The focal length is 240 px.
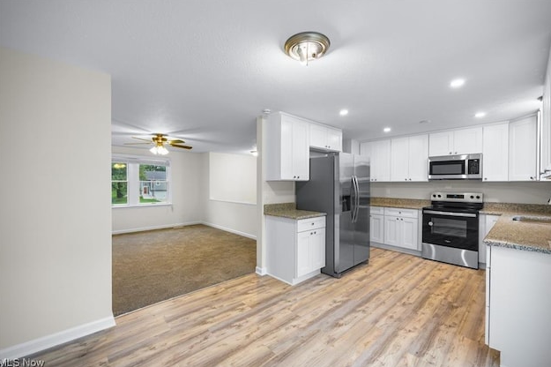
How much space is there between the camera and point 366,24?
1.53 metres

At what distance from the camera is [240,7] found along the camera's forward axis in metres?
1.39

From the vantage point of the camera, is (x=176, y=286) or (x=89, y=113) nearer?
(x=89, y=113)

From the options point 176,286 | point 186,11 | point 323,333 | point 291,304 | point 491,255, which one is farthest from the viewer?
point 176,286

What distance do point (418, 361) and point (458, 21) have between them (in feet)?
7.84

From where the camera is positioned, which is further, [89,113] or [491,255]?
[89,113]

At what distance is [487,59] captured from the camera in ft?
6.31

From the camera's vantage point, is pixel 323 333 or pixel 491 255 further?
pixel 323 333

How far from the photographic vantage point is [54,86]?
2035mm

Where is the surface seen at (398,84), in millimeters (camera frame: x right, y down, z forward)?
(1236, -997, 2414)

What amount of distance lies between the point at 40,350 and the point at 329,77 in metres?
3.38

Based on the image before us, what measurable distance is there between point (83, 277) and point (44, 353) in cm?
58

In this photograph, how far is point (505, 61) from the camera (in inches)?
76.7

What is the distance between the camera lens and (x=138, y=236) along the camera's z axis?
19.9ft

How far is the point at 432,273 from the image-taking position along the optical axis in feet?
11.6

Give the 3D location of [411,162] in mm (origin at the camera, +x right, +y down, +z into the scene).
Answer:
(2675, -404, 4700)

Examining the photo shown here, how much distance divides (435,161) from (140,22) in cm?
476

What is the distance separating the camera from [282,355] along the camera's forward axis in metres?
1.88

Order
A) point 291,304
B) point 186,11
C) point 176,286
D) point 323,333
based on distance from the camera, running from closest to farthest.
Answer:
point 186,11 → point 323,333 → point 291,304 → point 176,286

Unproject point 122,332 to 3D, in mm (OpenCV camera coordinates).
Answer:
(-1396, 1363, 2200)

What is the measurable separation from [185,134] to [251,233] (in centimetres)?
272

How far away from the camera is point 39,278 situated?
196cm

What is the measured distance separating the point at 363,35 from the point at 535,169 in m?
3.75
